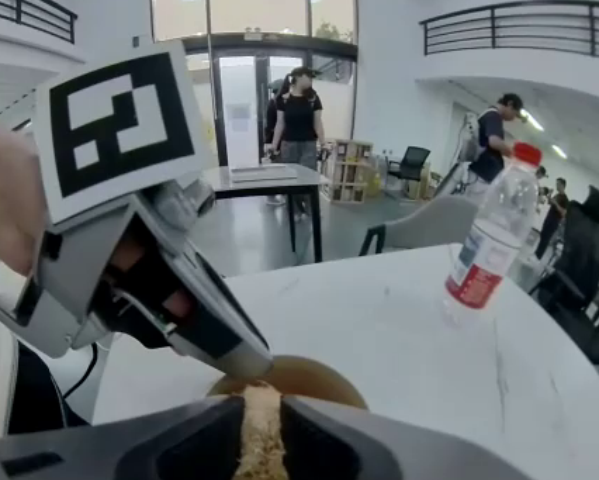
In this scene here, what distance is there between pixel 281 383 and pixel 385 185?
4459mm

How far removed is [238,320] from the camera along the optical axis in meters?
0.123

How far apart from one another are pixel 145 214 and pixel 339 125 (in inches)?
178.38

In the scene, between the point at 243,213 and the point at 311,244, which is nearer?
the point at 311,244

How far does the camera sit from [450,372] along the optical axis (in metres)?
0.182

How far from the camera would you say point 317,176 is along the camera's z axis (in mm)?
1128

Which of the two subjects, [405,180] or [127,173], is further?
[405,180]

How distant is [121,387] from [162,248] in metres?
0.178

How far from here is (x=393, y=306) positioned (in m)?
0.271

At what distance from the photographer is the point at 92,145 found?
0.067 meters

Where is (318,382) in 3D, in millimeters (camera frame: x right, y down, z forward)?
(16, 97, 126)

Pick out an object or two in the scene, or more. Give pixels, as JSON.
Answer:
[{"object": "red-capped bottle", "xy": [492, 254]}]

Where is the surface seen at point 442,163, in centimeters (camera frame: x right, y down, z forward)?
(320.6, -180.4, 448.6)

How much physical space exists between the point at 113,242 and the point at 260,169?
1.197 meters

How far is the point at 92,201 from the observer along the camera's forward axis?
67mm

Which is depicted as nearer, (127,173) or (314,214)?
(127,173)

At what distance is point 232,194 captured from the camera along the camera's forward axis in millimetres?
903

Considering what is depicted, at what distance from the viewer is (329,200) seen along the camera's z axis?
3270mm
